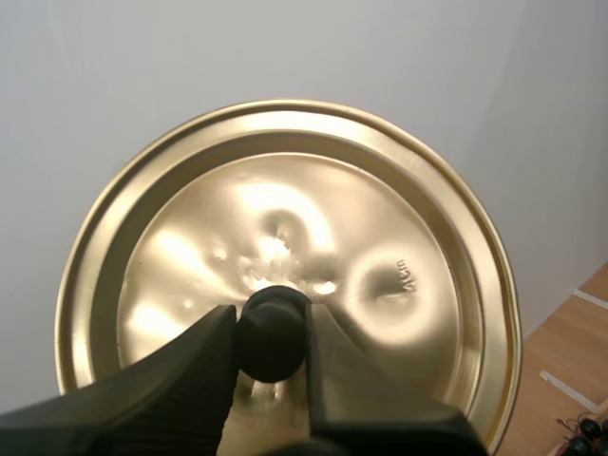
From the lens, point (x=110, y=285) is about one hundred forty-seven millimetres away.
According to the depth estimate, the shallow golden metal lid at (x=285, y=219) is one hundred forty-five millimetres from the camera.
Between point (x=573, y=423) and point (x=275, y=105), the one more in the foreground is point (x=275, y=105).
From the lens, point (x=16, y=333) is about three hundred seventeen millimetres away.
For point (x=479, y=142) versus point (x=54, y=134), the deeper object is point (x=479, y=142).
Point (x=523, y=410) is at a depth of five hundred twenty-nine millimetres.
